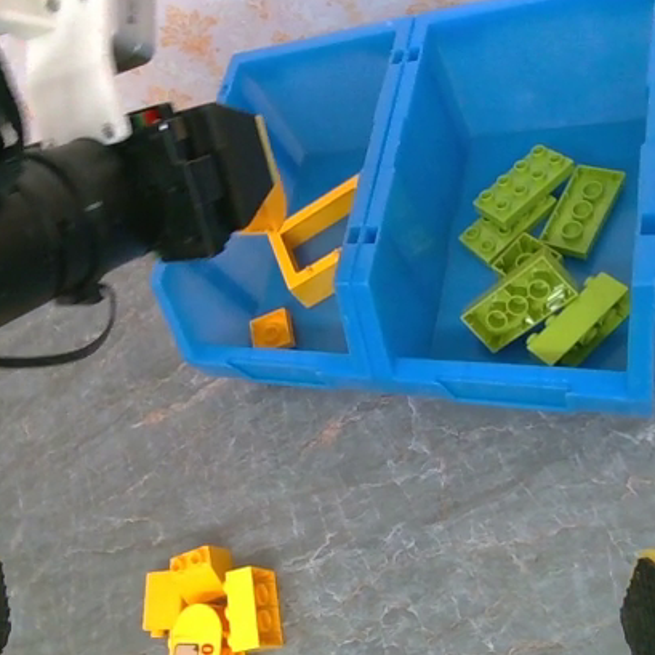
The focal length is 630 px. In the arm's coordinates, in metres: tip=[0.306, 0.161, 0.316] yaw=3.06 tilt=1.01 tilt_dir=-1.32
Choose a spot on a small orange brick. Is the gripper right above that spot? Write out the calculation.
Small orange brick: pixel (273, 330)
Where the gripper would land: (575, 639)
Error right in the picture ~ -0.178 m
Error up in the picture ~ 0.219 m
Picture right, in the arm's axes = (cos(yaw), sin(yaw)) = (cos(3.06), sin(3.06)) = (-0.997, 0.082)
Picture up, in the arm's axes = (-sin(yaw), cos(yaw)) = (-0.082, -0.997)
Move = error right * picture right + error up * picture up = -0.178 * (-0.997, 0.082) + 0.219 * (-0.082, -0.997) = (0.160, -0.233) m
New position = tip + move = (0.306, 0.161) + (0.160, -0.233) = (0.466, -0.072) m
Distance to move = sqrt(0.160**2 + (-0.233)**2) = 0.283 m
Lined up (within 0.02 m)? 0.283 >= 0.02, so no
